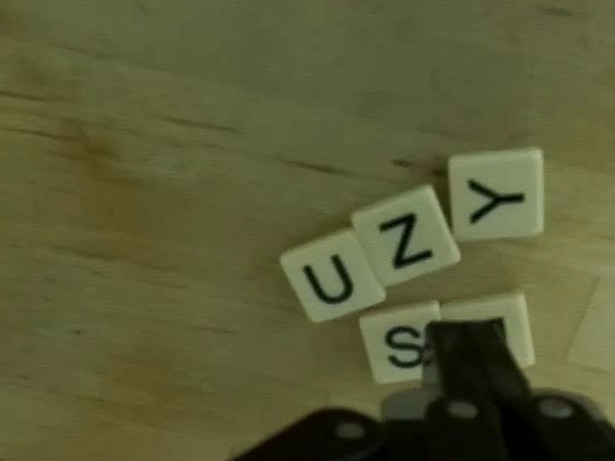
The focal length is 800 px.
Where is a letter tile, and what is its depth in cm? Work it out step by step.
Pixel: (405, 236)
Edges: (368, 252), (446, 220)
Size in pixels = √((446 - 368)² + (252 - 220)²) = 84 px
True size ≈ 1.8 cm
Depth = focal length × true size / size in pixels = 800 × 1.8 / 84 = 17.1 cm
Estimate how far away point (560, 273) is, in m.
0.178
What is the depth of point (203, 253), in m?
0.185
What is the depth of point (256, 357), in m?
0.197
